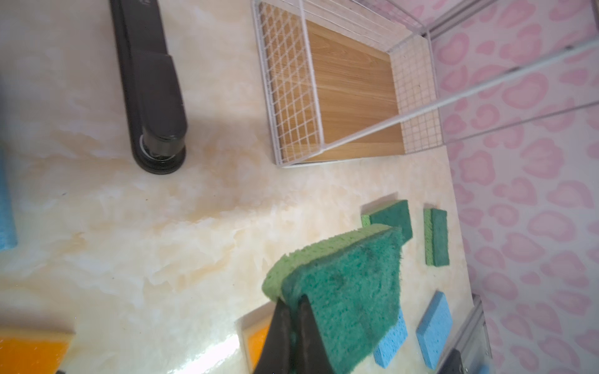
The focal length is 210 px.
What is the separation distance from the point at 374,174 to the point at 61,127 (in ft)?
1.28

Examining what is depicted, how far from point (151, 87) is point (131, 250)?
123 millimetres

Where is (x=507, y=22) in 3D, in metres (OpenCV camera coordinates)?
(0.509, -0.360, 0.493)

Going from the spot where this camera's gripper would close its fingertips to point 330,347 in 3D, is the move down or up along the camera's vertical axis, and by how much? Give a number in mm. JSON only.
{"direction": "down", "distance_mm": 21}

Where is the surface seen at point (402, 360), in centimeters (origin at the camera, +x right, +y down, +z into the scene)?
(19.9, 29.0, 37.4)

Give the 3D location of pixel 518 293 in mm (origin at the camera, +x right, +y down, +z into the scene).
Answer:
(604, 265, 555)

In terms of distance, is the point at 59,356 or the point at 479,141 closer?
the point at 59,356

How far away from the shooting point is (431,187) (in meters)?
0.50

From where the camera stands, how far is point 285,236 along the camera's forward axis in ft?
0.85

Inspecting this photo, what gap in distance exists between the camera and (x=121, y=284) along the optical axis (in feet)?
0.56

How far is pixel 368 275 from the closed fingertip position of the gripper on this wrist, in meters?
0.05

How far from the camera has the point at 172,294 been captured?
188mm

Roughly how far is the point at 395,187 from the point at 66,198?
45.3 centimetres

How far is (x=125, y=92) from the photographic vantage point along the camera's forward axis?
0.587ft

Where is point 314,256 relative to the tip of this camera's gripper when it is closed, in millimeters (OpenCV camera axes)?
(12, -19, 8)

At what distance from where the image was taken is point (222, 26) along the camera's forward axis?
0.786ft

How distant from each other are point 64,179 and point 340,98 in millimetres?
321

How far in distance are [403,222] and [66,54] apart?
465 millimetres

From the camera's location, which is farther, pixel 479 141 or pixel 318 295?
pixel 479 141

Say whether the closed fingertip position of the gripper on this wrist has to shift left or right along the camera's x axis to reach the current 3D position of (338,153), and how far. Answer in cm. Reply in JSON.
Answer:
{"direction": "right", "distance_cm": 7.0}

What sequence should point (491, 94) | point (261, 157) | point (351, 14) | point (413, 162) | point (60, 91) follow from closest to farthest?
1. point (60, 91)
2. point (261, 157)
3. point (351, 14)
4. point (413, 162)
5. point (491, 94)

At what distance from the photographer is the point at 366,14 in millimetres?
411

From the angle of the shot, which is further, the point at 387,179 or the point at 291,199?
the point at 387,179

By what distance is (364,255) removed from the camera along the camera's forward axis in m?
0.12

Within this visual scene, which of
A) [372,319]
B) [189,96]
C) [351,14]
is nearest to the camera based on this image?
[372,319]

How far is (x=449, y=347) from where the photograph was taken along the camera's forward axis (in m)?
0.48

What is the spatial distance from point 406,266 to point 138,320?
0.42 meters
